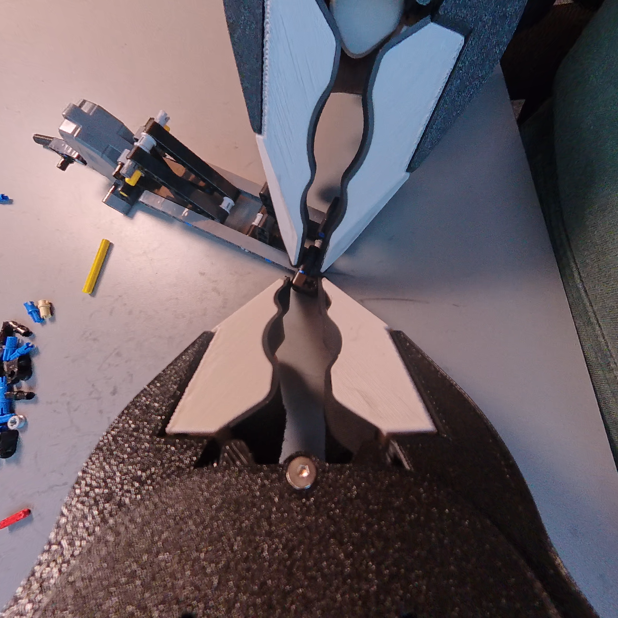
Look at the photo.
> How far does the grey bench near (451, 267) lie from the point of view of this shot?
0.148 m
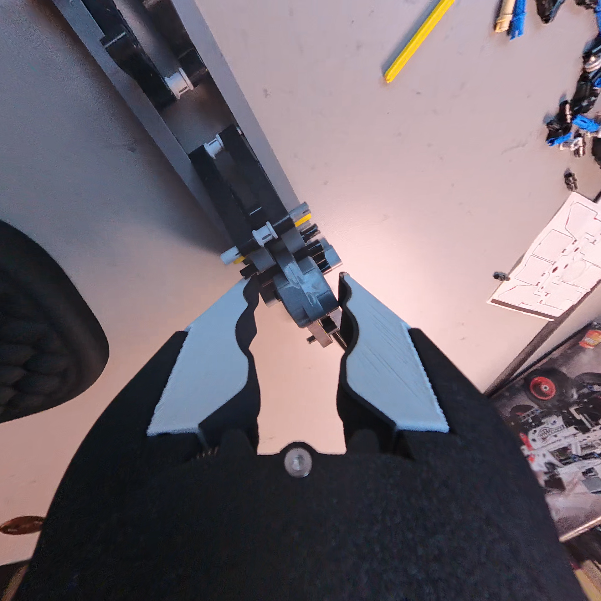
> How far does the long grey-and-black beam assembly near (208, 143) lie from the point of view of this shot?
0.108 m
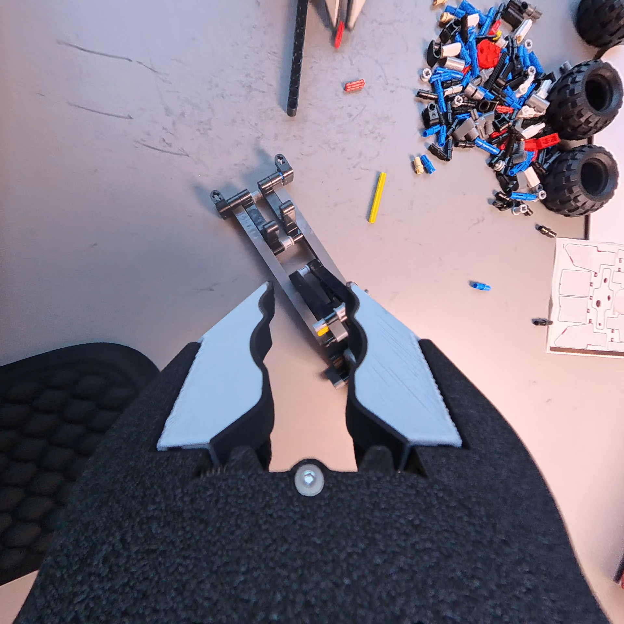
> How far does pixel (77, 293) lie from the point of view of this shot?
0.176 m
